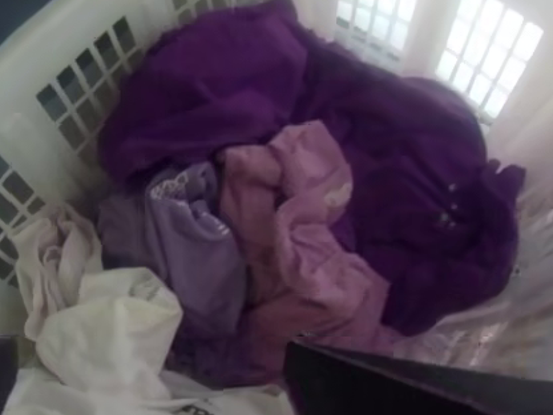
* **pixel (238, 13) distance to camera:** 37.9 centimeters
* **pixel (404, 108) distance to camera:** 36.0 centimeters
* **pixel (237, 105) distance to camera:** 32.7 centimeters
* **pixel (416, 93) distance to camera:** 36.3 centimeters
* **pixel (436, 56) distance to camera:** 41.5 centimeters
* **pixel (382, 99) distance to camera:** 36.3 centimeters
